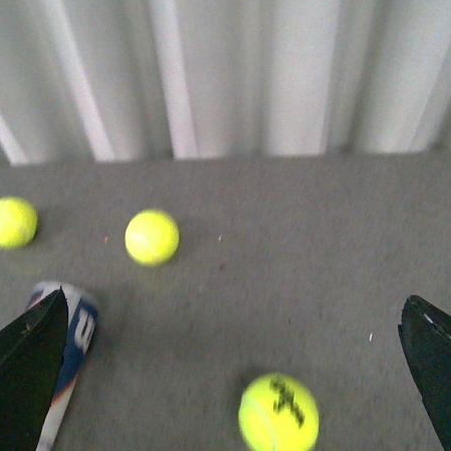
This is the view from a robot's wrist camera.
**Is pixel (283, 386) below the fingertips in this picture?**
yep

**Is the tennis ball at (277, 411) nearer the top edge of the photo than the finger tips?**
nope

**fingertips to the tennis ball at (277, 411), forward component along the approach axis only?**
approx. 12.4 centimetres

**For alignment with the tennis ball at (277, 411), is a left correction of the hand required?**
nope

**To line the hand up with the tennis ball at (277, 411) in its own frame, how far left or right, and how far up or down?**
5.9 centimetres right, 23.0 centimetres down

